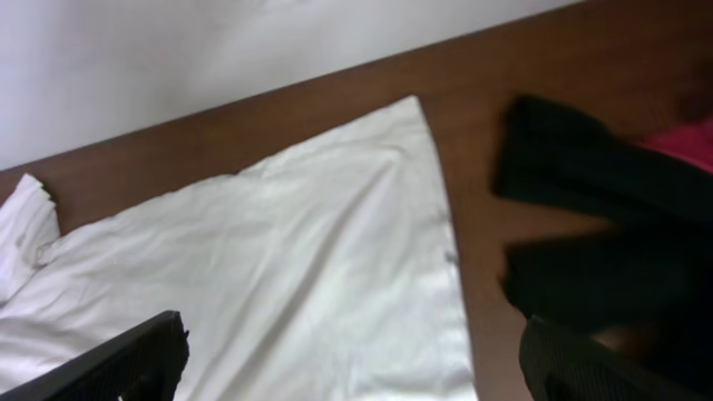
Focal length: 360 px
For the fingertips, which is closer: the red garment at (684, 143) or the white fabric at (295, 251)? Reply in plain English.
The white fabric.

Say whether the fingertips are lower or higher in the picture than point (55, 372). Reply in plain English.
In the picture, the fingertips appear higher than point (55, 372).

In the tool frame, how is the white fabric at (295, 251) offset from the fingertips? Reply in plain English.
It's 2.4 inches left, 5.2 inches down and 9.7 inches forward in the gripper's frame.

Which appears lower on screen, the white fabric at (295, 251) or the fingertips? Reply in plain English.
The fingertips are lower in the 2D image.

